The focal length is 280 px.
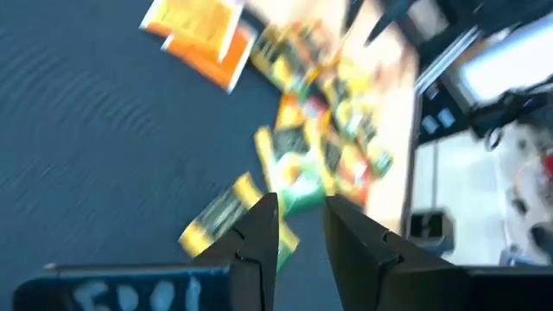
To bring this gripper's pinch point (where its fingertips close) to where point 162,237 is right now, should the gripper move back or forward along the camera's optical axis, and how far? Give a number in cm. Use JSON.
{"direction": "forward", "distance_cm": 6.7}

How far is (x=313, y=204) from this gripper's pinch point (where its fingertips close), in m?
0.163

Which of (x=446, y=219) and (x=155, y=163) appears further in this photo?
(x=446, y=219)

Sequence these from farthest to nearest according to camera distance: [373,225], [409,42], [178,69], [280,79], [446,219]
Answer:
[409,42]
[446,219]
[280,79]
[178,69]
[373,225]

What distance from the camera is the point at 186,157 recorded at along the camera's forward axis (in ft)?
0.660

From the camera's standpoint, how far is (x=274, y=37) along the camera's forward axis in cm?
30.0

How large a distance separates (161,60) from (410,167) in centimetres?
37.0

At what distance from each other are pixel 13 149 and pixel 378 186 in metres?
0.337

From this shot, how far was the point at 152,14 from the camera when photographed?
0.216 metres

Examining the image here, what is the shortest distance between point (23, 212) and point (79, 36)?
0.114 m

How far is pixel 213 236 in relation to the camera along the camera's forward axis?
197mm

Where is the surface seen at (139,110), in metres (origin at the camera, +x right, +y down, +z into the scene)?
(-0.095, -0.033, 0.190)

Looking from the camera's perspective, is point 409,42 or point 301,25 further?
point 409,42

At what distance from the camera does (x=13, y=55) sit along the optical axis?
0.155 metres

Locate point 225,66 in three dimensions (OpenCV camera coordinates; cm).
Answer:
(-4.6, -8.0, 24.4)

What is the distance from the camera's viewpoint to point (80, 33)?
0.180m

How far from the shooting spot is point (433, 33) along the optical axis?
2.148ft

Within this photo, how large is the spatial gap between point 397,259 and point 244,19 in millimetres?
282

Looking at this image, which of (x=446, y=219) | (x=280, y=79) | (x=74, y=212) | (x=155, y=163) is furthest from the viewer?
(x=446, y=219)

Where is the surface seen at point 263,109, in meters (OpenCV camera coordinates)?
(-0.015, -0.046, 0.263)

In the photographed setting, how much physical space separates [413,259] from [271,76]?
0.805 feet

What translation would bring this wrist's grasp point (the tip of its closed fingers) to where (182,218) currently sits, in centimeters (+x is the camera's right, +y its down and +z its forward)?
(-7.4, 2.2, 7.8)

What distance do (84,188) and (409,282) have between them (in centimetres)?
17.1

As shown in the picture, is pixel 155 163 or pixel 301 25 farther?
pixel 301 25

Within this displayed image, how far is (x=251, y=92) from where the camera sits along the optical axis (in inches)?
10.26

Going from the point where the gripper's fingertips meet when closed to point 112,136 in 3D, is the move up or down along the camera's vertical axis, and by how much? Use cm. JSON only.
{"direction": "up", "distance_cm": 3.3}

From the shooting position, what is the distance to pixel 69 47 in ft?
0.571
